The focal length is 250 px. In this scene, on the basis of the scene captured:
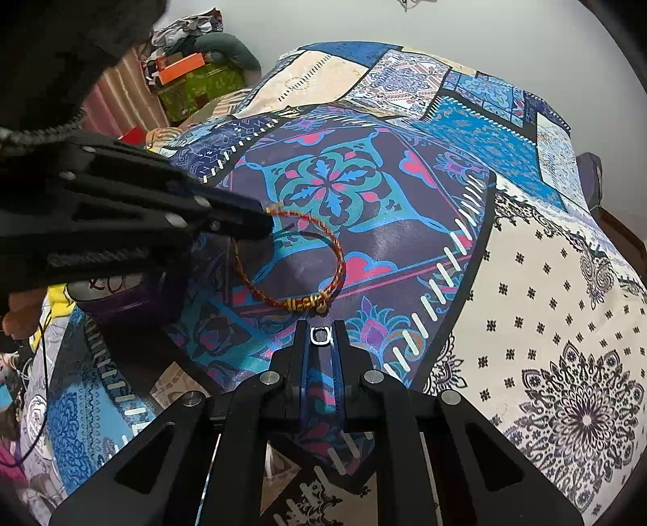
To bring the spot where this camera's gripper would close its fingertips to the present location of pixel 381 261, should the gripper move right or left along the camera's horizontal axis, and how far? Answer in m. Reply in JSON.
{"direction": "right", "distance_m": 0.034}

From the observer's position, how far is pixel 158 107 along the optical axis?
1.215m

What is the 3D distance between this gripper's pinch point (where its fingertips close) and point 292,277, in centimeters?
3.5

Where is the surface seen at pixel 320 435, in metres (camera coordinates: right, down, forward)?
(0.002, 0.073, 0.091)

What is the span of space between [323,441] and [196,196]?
123mm

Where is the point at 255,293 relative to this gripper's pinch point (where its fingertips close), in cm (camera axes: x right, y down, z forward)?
(-3.4, -2.2, 0.4)

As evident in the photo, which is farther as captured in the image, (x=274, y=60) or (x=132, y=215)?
(x=274, y=60)

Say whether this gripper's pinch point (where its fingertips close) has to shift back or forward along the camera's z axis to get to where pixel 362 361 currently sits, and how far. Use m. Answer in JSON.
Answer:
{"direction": "back", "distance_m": 0.041}

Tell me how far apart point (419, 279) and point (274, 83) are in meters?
0.516

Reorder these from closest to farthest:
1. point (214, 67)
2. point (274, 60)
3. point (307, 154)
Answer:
point (307, 154), point (214, 67), point (274, 60)

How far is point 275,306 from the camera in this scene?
5.15 inches

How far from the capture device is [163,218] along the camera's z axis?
0.230ft

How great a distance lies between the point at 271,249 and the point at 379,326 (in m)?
0.076

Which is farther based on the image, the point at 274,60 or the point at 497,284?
the point at 274,60

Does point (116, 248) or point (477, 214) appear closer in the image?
point (116, 248)

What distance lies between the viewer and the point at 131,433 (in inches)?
3.36

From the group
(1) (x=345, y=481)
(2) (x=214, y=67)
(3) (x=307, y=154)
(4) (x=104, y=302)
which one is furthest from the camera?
(2) (x=214, y=67)

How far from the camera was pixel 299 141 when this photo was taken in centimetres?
19.2

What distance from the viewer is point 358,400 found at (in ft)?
0.228

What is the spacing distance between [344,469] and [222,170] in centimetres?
22.7

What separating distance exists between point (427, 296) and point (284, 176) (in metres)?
0.124

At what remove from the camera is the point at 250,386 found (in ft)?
0.238

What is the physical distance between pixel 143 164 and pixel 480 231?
0.188 metres

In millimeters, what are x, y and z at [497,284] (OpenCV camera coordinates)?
(103, 10, 114)

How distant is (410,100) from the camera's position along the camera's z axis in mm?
373

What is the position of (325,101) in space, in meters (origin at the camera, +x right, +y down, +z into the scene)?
(0.020, -0.323, 0.409)

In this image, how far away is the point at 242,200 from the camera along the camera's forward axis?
133 mm
